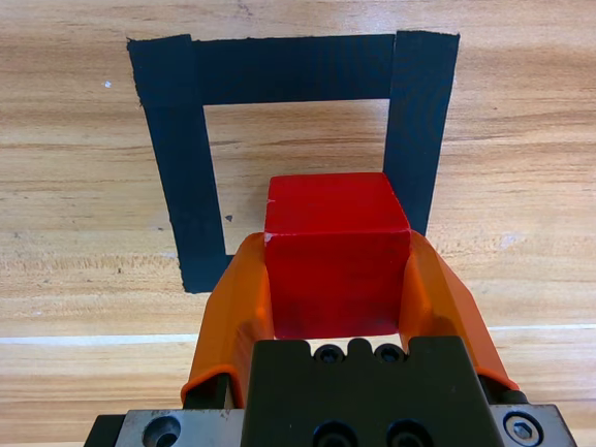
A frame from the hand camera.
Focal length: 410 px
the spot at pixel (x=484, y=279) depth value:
176 mm
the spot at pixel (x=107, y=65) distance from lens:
129 mm
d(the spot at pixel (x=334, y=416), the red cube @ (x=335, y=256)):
51 mm
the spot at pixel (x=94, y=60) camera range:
128 mm
